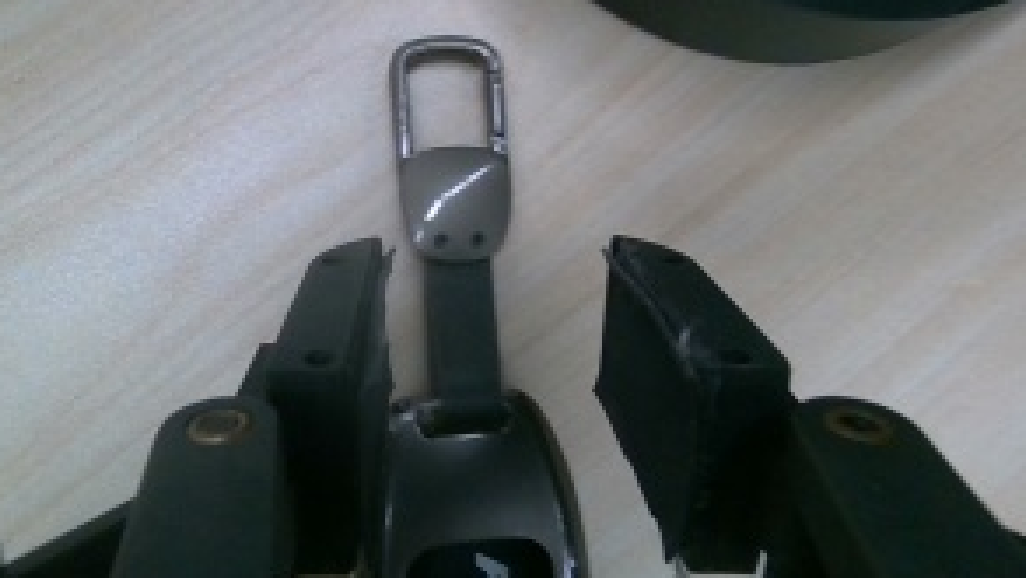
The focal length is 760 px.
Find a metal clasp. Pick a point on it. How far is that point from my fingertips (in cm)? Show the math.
Where the fingertips would meet: pixel (488, 303), depth ~ 11.4 cm
Metal clasp: pixel (453, 176), depth ~ 14.0 cm
Forward = object depth - fingertip depth = 14.0 - 11.4 = 2.6 cm
Right of the fingertips ~ -0.4 cm
Down from the fingertips ~ -2.1 cm
Straight-line distance = sqrt(forward**2 + right**2 + down**2) = sqrt(2.6**2 + (-0.4)**2 + (-2.1)**2) = 3.4 cm
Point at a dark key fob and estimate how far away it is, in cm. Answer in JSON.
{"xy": [470, 576], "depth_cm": 11.6}
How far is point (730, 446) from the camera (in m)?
0.074
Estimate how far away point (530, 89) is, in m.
0.149
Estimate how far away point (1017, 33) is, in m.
0.161
